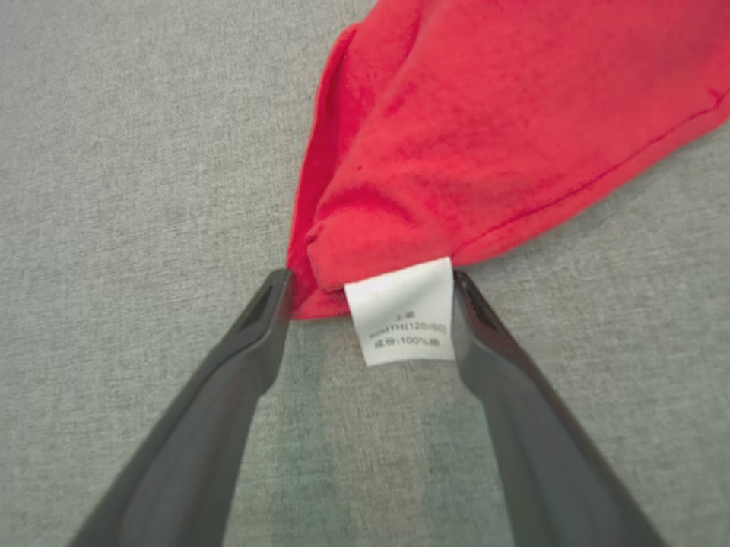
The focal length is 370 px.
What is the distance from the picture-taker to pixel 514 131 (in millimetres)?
91

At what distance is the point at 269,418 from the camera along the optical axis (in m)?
0.111

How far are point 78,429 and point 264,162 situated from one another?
0.109 meters

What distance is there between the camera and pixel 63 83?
0.160 m

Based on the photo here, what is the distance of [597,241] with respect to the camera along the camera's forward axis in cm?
10.6

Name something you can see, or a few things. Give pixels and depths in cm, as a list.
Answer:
- white label (404,311): 10.0 cm

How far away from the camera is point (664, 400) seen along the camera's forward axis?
98mm

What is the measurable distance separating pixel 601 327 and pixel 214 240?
4.77 inches

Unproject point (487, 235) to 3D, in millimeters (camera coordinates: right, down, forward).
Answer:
(32, -10, 97)

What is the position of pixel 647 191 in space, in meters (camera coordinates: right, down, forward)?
(0.082, -0.024, 0.106)

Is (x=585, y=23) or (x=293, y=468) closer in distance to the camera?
(x=585, y=23)

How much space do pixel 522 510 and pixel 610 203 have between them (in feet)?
0.286

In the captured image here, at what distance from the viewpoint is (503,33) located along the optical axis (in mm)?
86

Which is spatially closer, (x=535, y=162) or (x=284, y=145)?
(x=535, y=162)

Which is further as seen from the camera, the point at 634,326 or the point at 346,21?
the point at 346,21

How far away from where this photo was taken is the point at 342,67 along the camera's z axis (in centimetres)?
11.9

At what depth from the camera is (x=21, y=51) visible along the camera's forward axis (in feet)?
0.586

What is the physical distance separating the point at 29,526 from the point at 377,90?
18.3 centimetres
